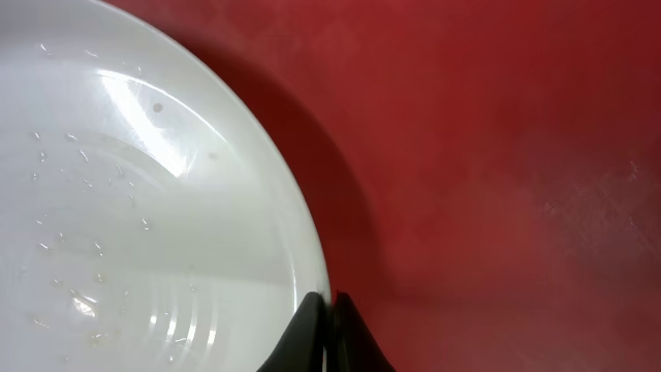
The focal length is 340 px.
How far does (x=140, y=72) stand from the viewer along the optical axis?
0.340 ft

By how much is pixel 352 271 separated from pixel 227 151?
2.19 inches

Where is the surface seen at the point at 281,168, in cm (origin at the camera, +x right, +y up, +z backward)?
(-1.4, 0.5, -10.4)

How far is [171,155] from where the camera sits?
106 mm

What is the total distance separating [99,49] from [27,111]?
0.033 metres

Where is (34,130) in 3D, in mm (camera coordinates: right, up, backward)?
(-96, 18, -109)

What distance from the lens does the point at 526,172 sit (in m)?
0.101

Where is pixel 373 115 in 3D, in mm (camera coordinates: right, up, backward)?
(14, 21, -103)

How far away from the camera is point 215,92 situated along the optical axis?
0.337ft

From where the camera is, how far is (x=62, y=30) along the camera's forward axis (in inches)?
4.05

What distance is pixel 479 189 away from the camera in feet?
0.339

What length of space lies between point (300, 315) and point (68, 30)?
0.110m

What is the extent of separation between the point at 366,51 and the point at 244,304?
9.0 centimetres

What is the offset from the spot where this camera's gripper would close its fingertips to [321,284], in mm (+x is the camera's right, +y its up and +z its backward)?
(-2, 4, -10)

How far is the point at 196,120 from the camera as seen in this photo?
4.11 inches

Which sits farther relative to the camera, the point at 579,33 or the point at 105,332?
the point at 105,332

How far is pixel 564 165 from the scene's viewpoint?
100mm

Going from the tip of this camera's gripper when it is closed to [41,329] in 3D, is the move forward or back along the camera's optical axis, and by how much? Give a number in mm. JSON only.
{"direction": "forward", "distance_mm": 22}

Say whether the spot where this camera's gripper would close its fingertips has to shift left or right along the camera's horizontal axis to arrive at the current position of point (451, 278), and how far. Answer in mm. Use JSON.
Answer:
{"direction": "right", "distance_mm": 40}

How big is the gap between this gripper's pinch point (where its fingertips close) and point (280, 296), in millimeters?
21

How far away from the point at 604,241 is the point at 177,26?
148 mm

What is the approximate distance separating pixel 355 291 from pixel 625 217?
0.086 m

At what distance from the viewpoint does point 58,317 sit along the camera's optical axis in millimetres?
116
